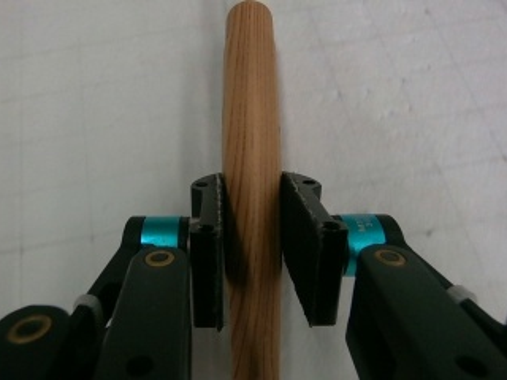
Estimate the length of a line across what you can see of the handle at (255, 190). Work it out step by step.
Actual size ≈ 1.3 cm
Edge pixels: (227, 190), (278, 190)
Size in pixels = 278 − 227 = 51 px
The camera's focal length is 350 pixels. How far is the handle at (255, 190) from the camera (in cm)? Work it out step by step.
Depth = focal length × actual size / size in pixels = 350 × 1.3 / 51 = 8.9 cm
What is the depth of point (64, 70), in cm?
13.6
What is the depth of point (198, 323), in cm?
7.4
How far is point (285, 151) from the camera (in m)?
0.12
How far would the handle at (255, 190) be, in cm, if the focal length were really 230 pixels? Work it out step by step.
Depth = focal length × actual size / size in pixels = 230 × 1.3 / 51 = 5.9 cm
